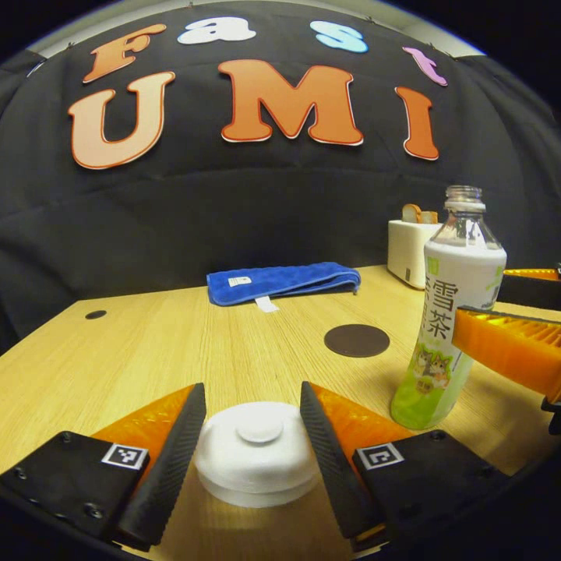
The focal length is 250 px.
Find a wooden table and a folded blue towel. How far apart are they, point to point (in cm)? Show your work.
Wooden table: at (156, 351), depth ≈ 37.1 cm
Folded blue towel: at (284, 282), depth ≈ 58.6 cm
Gap in the image plane ≈ 26.8 cm
Depth gap = 58.6 − 37.1 = 21.5 cm
Distance = √(gap in the image plane² + depth gap²) = √(26.8² + 21.5²) = 34.4 cm
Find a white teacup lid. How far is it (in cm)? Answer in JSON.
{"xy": [257, 456], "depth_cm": 10.3}
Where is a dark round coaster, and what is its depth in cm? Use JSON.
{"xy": [357, 341], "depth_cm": 33.6}
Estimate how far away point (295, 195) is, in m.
0.584
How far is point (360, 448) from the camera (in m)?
0.065
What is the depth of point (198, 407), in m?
0.120
